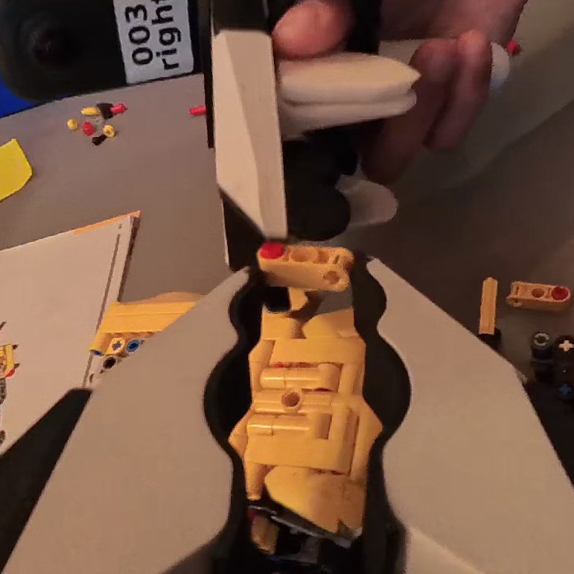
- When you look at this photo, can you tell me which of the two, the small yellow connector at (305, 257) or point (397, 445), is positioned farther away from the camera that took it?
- the small yellow connector at (305, 257)
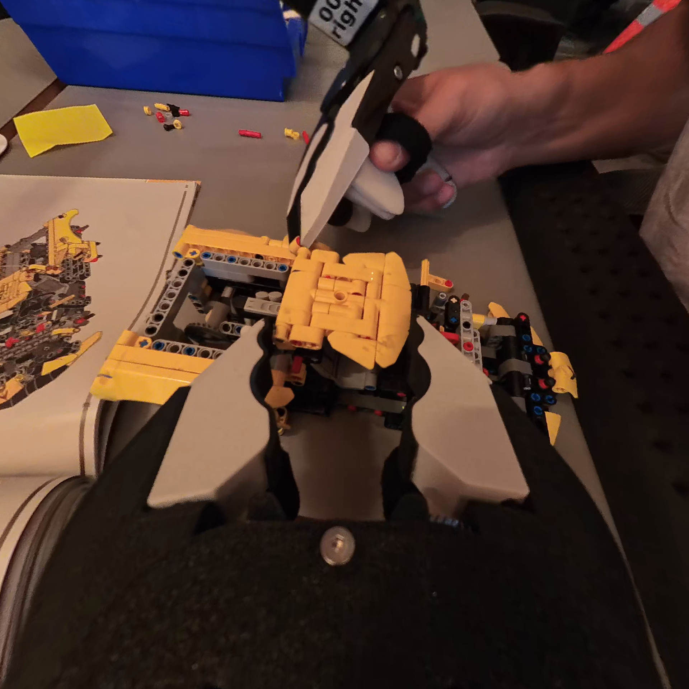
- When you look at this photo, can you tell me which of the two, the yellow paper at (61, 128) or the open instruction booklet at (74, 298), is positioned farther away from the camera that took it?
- the yellow paper
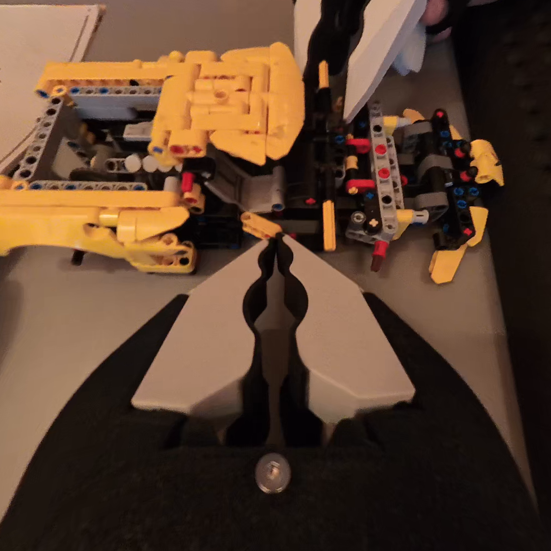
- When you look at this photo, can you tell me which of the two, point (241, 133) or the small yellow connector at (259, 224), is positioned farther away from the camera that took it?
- the small yellow connector at (259, 224)
